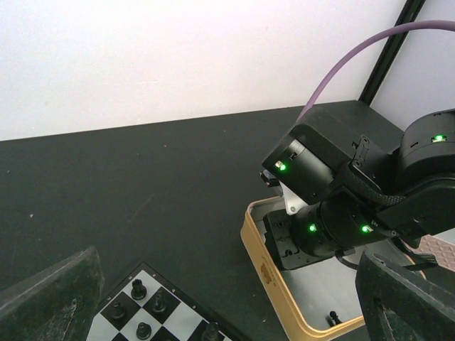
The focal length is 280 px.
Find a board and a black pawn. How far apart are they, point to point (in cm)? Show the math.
Board: at (183, 321), depth ≈ 30.8 cm
Black pawn: at (139, 290), depth ≈ 31.7 cm
Difference across the image ≈ 6.0 cm
Depth difference = 31.7 − 30.8 = 0.9 cm
Straight-line distance = √(difference across the image² + depth difference²) = √(6.0² + 0.9²) = 6.1 cm
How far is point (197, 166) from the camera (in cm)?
52.2
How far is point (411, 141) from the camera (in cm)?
20.0
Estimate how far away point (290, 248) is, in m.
0.30
